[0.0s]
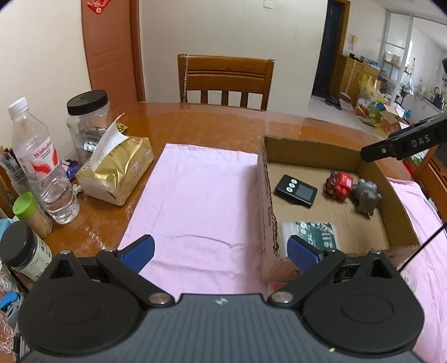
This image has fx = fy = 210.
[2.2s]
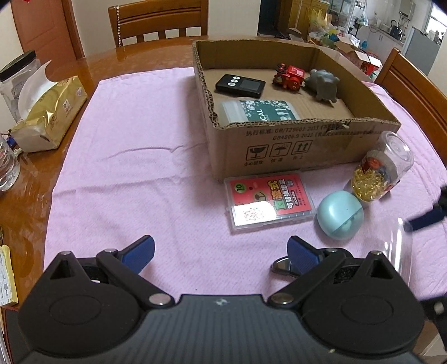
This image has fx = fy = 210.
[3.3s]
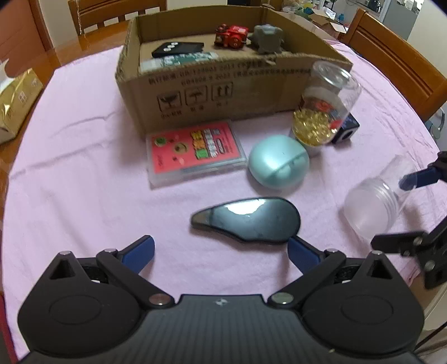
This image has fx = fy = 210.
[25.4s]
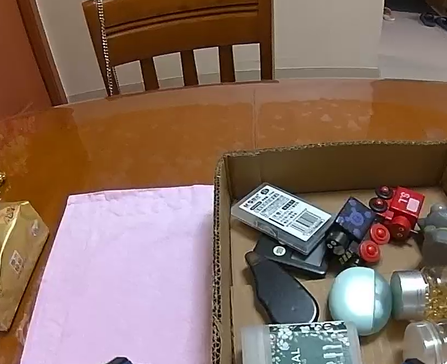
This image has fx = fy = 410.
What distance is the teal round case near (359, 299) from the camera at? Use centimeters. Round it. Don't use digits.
twenty-nine centimetres

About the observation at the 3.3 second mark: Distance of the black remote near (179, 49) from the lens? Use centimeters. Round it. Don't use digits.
twenty-five centimetres

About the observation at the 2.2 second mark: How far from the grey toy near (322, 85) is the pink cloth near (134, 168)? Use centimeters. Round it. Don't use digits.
twenty-nine centimetres

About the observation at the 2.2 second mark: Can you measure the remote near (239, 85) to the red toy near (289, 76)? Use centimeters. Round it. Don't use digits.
eight centimetres

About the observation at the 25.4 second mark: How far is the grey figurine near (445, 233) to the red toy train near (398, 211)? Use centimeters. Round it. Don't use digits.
five centimetres

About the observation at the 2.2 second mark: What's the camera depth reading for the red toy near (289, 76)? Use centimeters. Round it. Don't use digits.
twenty-eight centimetres

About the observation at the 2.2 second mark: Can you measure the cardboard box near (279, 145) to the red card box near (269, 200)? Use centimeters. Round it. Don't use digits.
five centimetres

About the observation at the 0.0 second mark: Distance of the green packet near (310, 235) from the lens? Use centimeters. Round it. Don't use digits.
twenty-four centimetres

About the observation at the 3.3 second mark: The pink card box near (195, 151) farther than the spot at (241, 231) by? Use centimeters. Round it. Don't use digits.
three centimetres

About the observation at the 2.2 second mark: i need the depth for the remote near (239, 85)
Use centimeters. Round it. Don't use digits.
twenty-eight centimetres

